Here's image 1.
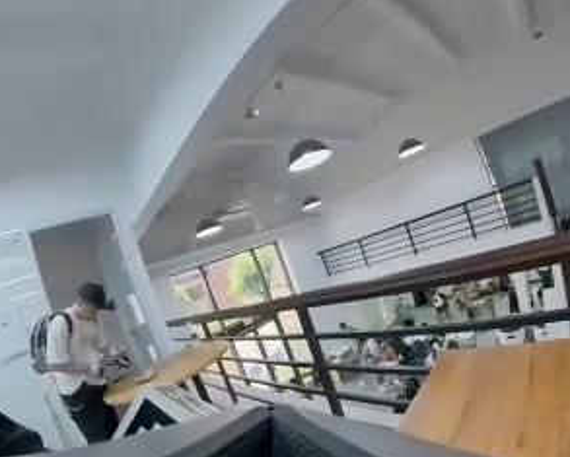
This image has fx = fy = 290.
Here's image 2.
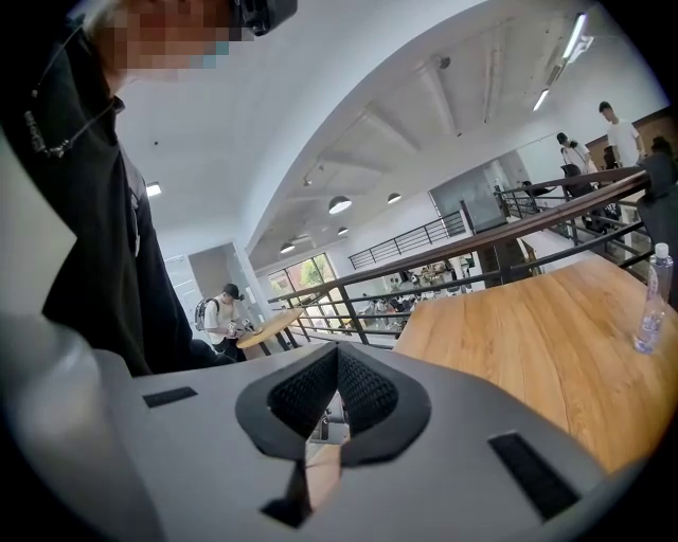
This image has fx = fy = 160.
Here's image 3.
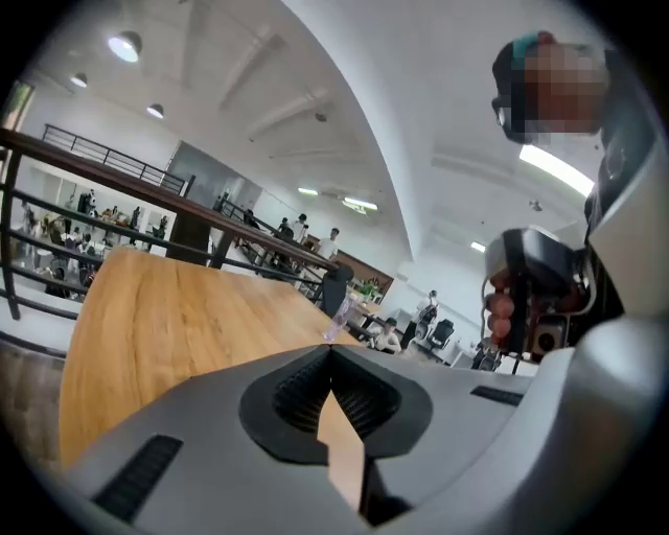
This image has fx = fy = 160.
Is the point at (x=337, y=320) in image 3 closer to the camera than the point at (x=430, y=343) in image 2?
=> nope
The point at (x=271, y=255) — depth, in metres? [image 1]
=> 7.39 meters
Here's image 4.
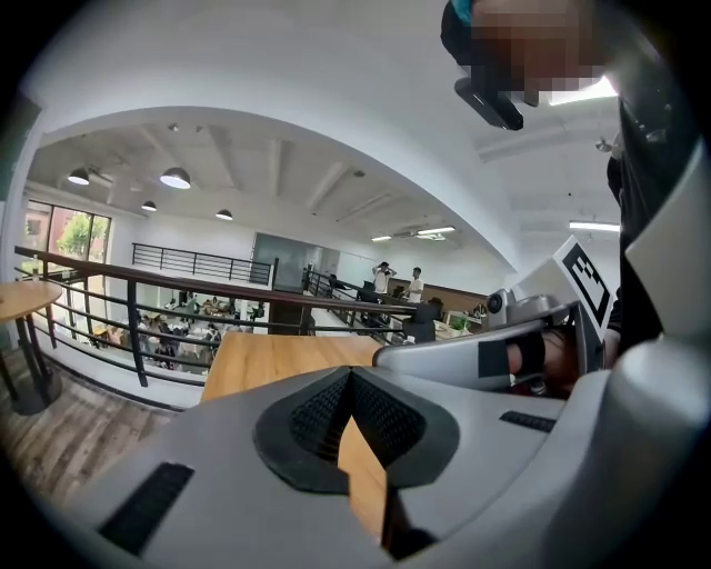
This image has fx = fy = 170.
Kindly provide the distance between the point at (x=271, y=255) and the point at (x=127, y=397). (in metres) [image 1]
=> 5.91 meters
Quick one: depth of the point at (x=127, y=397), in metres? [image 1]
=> 1.53 meters
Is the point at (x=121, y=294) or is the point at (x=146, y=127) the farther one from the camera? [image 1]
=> the point at (x=121, y=294)
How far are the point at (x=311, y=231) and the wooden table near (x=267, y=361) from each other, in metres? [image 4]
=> 6.45 meters
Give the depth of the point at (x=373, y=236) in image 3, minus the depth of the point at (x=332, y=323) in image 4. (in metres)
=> 1.82 meters
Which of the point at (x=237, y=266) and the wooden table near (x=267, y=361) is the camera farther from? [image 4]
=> the point at (x=237, y=266)
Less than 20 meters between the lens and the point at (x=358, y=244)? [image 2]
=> yep
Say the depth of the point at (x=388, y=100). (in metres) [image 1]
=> 5.77 meters
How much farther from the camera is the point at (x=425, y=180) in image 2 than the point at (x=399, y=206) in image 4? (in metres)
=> 0.86 meters
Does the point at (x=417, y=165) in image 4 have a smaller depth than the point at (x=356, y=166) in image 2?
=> yep
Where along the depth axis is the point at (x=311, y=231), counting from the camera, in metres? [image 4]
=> 6.47 meters
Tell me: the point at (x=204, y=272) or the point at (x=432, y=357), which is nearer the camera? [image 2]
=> the point at (x=432, y=357)
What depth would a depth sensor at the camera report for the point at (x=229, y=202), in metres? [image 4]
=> 4.83 meters
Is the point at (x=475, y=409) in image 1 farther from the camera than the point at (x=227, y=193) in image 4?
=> nope
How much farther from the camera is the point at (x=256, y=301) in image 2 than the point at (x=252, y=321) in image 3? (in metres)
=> 2.30 meters
